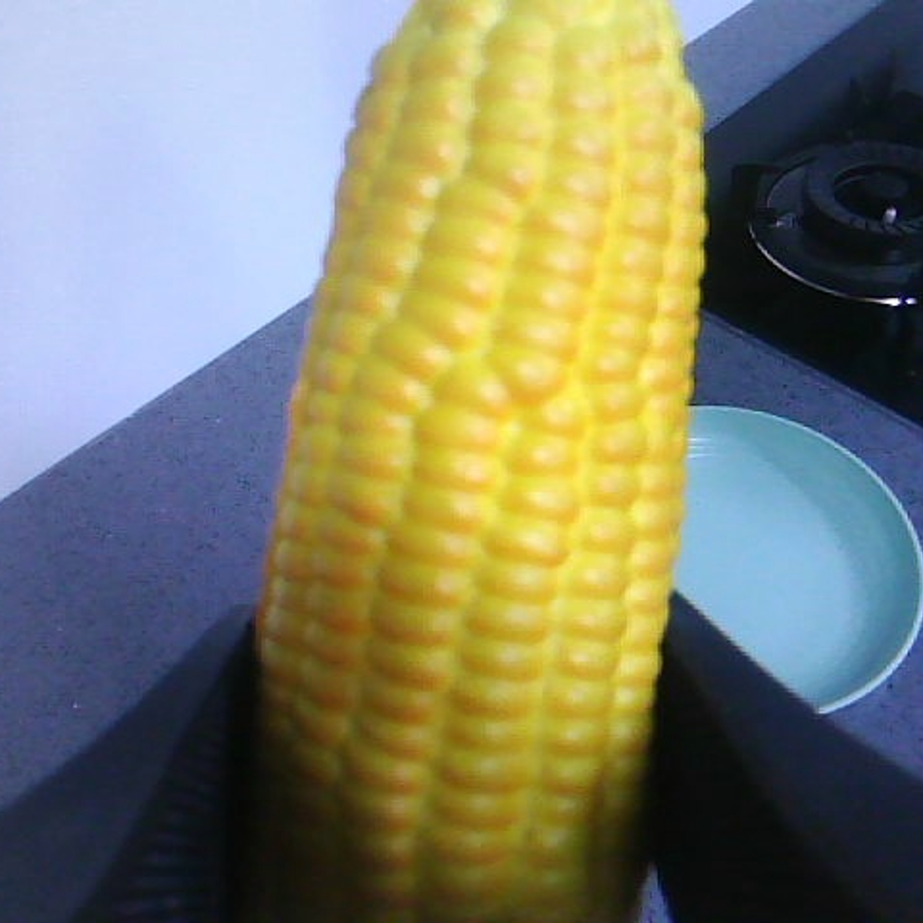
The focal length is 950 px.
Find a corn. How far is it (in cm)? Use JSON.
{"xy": [462, 616], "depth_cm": 9.1}
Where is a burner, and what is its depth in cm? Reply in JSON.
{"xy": [877, 222], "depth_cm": 66.9}
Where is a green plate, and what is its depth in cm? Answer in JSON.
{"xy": [800, 558], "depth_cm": 52.8}
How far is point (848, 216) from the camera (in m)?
0.676
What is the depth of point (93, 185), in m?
0.555
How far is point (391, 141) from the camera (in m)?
0.097
